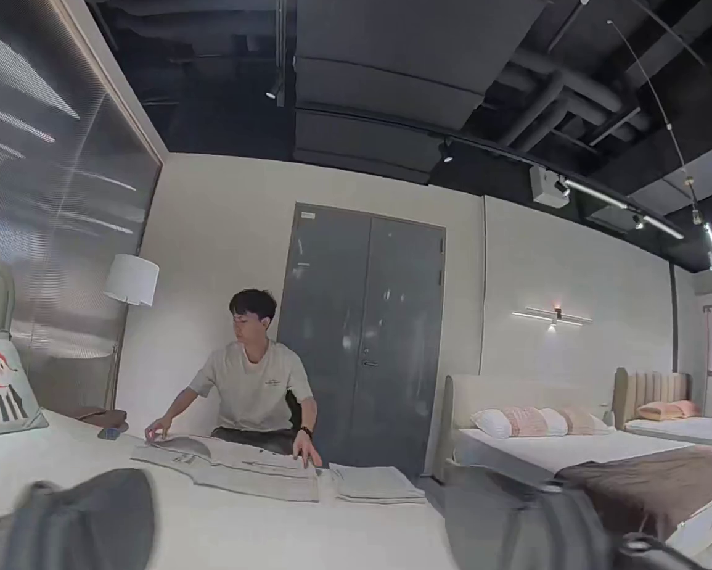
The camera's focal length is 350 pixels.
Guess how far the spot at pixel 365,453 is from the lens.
Estimated at 280 centimetres.
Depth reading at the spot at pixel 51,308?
I'd estimate 158 centimetres.
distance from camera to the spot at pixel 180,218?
Its depth is about 293 centimetres.
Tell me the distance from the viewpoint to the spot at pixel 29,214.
Somewhere near 131 centimetres.
